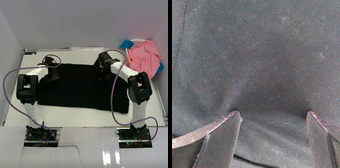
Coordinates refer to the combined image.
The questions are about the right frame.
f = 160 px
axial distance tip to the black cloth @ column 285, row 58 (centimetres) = 1.8
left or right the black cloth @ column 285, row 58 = right
